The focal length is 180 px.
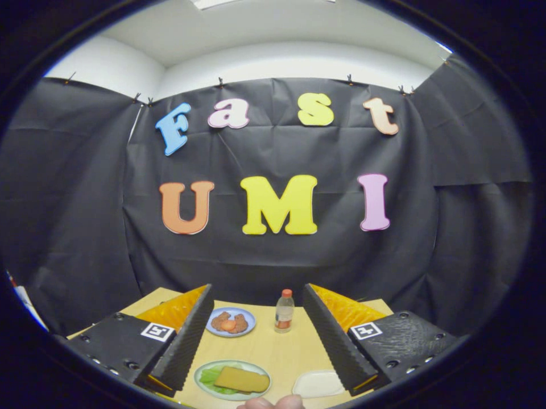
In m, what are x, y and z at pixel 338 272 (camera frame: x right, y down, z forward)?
(0.329, 0.383, 0.803)

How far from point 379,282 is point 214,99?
1.512 metres

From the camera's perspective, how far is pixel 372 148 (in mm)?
796

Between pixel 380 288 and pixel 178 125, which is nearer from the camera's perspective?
pixel 380 288

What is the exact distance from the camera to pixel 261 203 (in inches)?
33.57

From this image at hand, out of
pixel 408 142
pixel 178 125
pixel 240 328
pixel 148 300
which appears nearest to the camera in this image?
pixel 240 328

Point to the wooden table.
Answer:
(278, 349)

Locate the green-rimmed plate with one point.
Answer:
[232,379]

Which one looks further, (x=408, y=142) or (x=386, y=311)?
(x=408, y=142)

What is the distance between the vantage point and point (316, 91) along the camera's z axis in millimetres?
823

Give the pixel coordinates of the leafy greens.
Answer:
(210, 376)

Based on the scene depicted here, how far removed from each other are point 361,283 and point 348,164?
696 mm

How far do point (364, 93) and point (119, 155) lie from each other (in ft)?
5.086

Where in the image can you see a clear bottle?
[284, 311]

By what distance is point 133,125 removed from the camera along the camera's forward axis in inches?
32.86

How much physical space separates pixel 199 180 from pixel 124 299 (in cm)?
100.5

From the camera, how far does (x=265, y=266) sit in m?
0.833

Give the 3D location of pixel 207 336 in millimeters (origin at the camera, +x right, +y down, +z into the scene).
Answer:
(-223, 542, 449)

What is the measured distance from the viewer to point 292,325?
55.3 cm

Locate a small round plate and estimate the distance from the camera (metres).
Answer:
(231,322), 0.538 metres

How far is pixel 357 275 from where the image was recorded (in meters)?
0.795

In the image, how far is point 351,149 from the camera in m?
0.808
